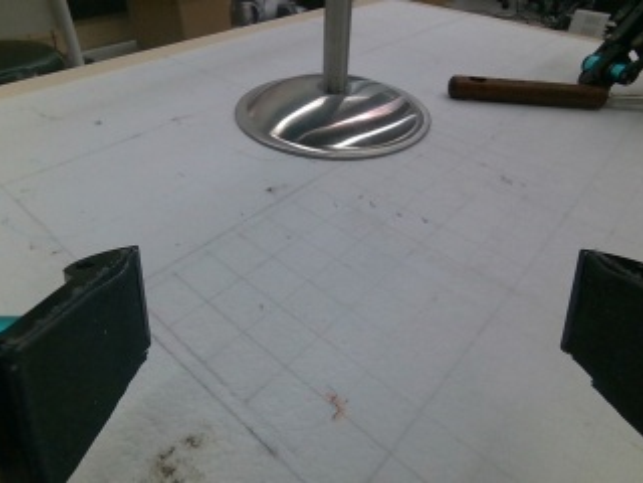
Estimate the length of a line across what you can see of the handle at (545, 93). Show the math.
Actual size ≈ 13.3 cm
Opposite edges: (448, 86), (607, 98)
Apparent size = √((607 − 448)² + (98 − 86)²) = 159 px
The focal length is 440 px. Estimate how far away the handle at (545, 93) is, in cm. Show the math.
Depth = focal length × actual size ÷ apparent size = 440 × 13.3 ÷ 159 = 36.8 cm
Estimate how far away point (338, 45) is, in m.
0.315
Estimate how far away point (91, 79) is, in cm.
38.3
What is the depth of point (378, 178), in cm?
27.2
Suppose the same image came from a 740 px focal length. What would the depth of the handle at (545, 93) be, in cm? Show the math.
Depth = focal length × actual size ÷ apparent size = 740 × 13.3 ÷ 159 = 61.9 cm
